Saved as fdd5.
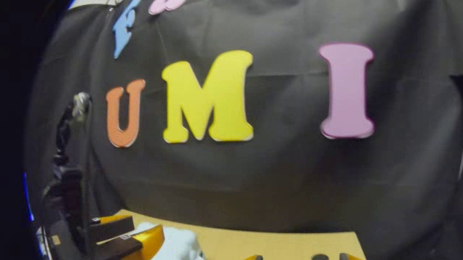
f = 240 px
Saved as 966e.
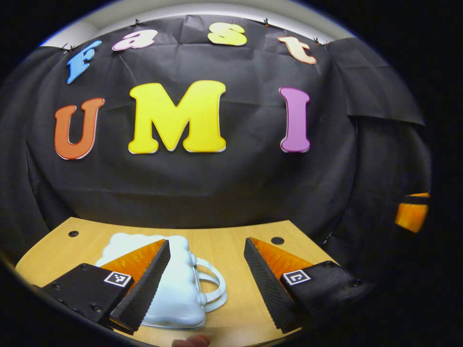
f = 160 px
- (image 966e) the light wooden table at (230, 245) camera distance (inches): 18
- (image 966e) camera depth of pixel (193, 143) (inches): 18
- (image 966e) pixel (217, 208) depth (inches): 21
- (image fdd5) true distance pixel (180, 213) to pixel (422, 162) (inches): 38
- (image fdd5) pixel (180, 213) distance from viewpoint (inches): 37
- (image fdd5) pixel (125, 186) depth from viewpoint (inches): 42
